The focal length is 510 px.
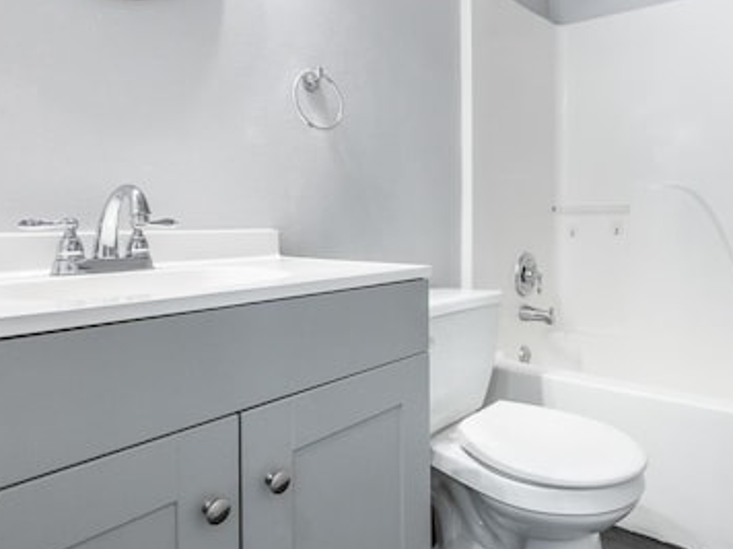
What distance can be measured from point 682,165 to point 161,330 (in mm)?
2182

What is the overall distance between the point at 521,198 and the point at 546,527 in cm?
145

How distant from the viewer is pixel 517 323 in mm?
2122

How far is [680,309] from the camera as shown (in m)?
2.06

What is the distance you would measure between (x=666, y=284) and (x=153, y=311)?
83.5 inches

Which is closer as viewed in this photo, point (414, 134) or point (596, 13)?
point (414, 134)

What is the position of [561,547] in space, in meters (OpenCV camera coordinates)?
(0.46, 0.63, 1.20)

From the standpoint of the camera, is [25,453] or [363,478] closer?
[25,453]

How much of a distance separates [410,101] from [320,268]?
868 millimetres

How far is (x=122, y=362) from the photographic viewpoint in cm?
66

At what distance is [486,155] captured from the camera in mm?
1989

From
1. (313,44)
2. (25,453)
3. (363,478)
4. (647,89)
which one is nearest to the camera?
(25,453)

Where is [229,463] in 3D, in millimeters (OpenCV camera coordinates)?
(-173, 250, 765)

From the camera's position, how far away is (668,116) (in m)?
2.05

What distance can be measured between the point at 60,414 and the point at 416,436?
2.05 ft

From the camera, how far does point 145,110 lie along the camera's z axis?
3.64ft

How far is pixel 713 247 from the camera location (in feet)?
6.43

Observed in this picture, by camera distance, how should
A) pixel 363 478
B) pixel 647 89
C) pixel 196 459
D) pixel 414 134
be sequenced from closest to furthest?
pixel 196 459 < pixel 363 478 < pixel 414 134 < pixel 647 89

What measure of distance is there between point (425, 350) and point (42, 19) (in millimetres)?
926

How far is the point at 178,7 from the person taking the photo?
3.72ft

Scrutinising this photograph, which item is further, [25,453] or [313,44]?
[313,44]

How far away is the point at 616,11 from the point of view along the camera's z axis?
2192mm

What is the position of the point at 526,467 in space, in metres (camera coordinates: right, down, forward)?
(0.36, 0.41, 1.11)
